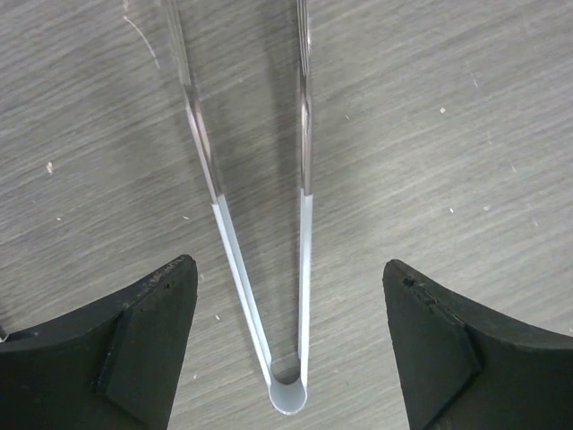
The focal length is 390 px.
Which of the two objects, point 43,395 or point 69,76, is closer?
point 43,395

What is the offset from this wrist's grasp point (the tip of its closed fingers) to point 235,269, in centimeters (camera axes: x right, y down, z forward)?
(-3.1, 1.3, 7.7)

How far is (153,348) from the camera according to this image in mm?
105

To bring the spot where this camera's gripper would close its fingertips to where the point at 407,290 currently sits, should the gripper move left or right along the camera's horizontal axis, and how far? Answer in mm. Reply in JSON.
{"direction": "right", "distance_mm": 35}

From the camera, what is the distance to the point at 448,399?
0.086 m

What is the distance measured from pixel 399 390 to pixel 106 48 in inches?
10.39

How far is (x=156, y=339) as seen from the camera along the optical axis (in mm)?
107

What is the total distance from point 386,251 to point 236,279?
90 mm

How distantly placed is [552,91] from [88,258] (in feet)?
0.912

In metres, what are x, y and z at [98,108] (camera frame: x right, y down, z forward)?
(-0.097, -0.055, 0.203)

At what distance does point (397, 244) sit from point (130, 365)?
0.172 meters

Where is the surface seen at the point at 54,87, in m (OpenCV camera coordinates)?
(-0.119, -0.065, 0.199)

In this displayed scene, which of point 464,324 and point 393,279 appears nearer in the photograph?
point 464,324

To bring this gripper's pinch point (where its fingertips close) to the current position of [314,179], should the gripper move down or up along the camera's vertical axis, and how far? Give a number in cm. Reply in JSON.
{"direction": "up", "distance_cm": 3.9}

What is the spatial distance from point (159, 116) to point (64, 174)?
0.061 meters

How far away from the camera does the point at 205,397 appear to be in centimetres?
24.4

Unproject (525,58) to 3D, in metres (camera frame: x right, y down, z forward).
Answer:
(0.131, -0.086, 0.207)

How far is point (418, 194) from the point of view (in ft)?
0.726

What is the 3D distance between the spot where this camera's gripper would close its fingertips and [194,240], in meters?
0.089

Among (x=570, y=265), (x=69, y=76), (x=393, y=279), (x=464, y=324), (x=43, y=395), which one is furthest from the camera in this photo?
(x=570, y=265)

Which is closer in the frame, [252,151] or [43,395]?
[43,395]

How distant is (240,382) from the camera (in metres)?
0.243

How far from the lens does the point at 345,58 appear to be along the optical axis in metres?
0.203

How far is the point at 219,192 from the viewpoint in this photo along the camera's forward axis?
21.6cm

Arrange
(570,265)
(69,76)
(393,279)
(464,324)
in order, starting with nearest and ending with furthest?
(464,324), (393,279), (69,76), (570,265)

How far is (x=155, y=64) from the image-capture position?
0.199m

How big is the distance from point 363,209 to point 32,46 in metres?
0.191
